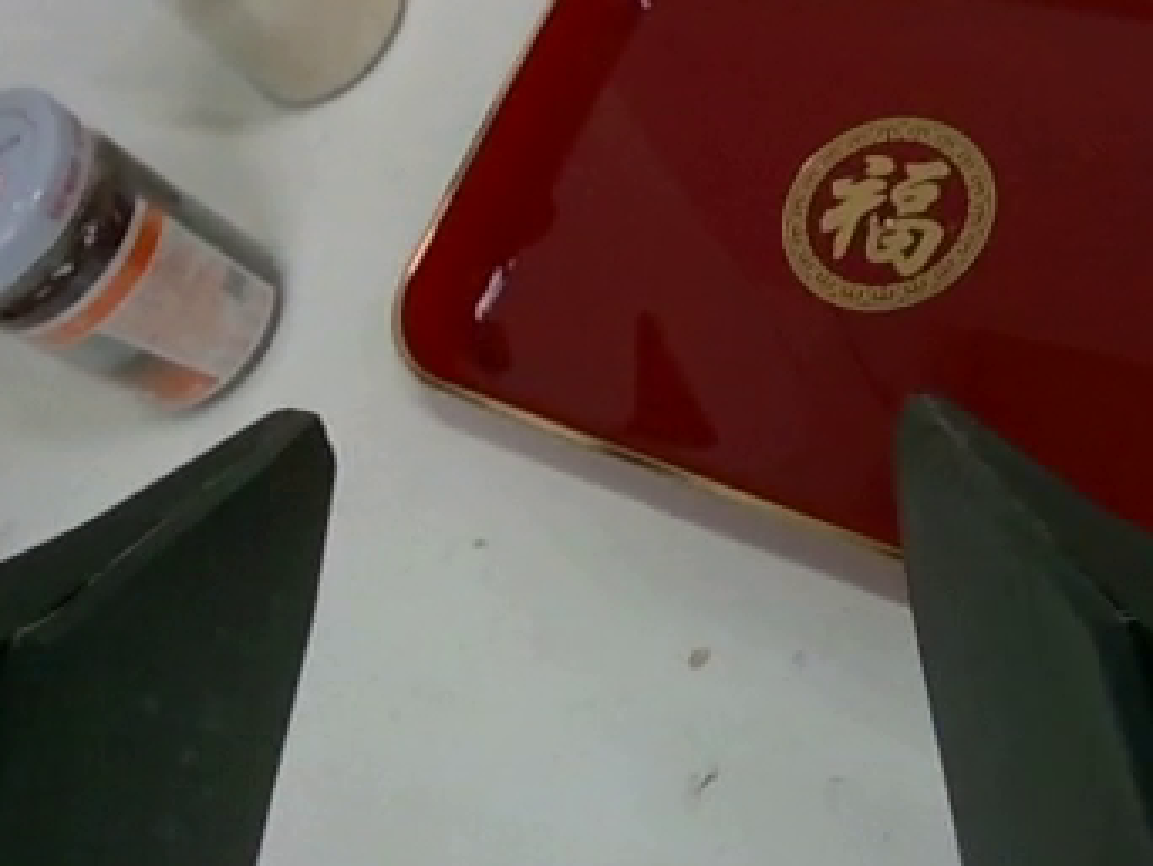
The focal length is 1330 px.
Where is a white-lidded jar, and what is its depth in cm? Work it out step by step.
Position in the image: (28, 224)
Edge pixels: (32, 343), (148, 169)
Apparent size = √((148 - 32)² + (343 - 169)²) = 209 px
True size ≈ 5.7 cm
Depth = focal length · true size / apparent size = 1330 · 5.7 / 209 = 36.3 cm
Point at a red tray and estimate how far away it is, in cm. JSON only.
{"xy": [817, 163], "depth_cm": 35.3}
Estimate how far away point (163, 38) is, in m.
0.51
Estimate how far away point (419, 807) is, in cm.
31.8
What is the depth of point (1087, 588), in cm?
9.0
